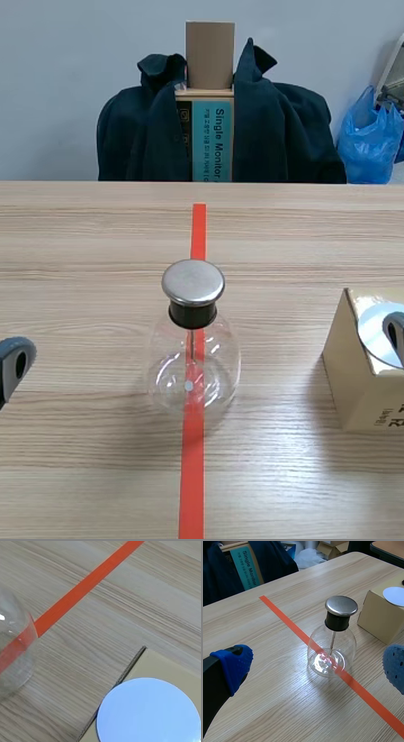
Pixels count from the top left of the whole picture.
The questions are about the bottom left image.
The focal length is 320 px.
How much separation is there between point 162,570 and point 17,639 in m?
0.255

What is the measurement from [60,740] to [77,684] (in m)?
0.062

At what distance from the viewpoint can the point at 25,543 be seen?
48.4 cm

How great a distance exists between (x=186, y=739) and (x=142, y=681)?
0.051m

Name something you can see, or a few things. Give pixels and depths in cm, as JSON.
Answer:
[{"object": "white round paddle", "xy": [148, 726], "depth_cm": 20.5}]

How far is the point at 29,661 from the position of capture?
1.061ft

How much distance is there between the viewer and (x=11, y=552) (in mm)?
470

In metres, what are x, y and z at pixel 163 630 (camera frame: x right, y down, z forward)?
(0.078, -0.013, 0.391)

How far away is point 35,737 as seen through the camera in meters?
0.310

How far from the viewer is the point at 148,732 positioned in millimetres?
203

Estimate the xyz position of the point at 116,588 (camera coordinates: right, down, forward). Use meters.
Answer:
(0.021, -0.069, 0.433)

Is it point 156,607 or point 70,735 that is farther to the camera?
point 156,607

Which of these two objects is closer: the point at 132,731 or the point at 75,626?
the point at 132,731

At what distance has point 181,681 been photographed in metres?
0.228

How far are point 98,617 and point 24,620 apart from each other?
0.400 feet

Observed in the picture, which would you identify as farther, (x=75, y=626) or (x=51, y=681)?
(x=75, y=626)

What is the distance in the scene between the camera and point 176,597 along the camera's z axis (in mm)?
428

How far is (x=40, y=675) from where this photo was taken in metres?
0.349
